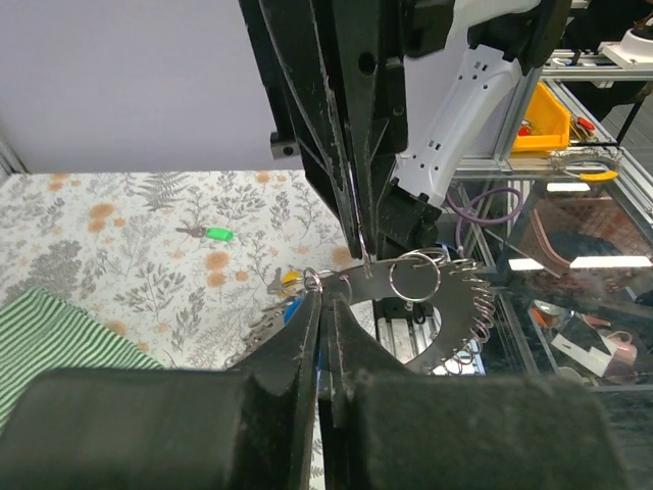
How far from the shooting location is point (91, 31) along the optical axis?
662 millimetres

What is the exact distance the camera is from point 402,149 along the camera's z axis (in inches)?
8.88

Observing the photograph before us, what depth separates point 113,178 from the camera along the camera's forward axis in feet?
2.59

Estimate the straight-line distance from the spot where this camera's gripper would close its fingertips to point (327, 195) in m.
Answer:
0.07

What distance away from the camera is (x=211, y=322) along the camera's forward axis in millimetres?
560

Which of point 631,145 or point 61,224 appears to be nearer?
point 61,224

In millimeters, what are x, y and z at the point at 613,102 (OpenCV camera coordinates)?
(940, -487, 1293)

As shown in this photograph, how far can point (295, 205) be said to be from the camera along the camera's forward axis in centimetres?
73.7

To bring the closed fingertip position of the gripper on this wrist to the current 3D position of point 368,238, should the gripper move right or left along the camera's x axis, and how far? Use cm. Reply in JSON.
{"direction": "right", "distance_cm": 2.1}

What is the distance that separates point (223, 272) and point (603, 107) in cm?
135.9

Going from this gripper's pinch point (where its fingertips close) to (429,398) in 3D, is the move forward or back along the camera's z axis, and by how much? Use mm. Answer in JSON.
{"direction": "back", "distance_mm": 117}

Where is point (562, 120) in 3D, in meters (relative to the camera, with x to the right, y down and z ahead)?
(0.491, -0.271, 0.825)

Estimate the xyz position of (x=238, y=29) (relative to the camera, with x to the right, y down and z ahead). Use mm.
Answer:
(-154, -376, 669)

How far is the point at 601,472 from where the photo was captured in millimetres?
29

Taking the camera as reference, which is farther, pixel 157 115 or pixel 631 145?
pixel 631 145

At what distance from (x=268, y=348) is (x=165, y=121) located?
31.66 inches

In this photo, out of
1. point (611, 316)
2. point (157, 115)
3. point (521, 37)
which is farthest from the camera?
point (157, 115)

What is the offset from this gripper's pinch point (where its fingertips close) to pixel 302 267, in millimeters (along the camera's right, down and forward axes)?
(-38, 10, 483)

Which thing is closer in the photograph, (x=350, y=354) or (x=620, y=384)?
(x=350, y=354)

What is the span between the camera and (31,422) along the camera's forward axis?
0.101 ft

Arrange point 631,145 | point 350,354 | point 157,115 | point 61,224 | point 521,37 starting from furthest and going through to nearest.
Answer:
point 631,145 → point 157,115 → point 61,224 → point 521,37 → point 350,354

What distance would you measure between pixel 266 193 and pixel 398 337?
0.38m

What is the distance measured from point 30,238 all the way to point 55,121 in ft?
0.83

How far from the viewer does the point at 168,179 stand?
0.79 metres

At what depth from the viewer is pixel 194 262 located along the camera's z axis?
0.64 m

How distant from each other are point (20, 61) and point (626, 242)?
3.638 feet

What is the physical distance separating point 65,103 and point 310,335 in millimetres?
871
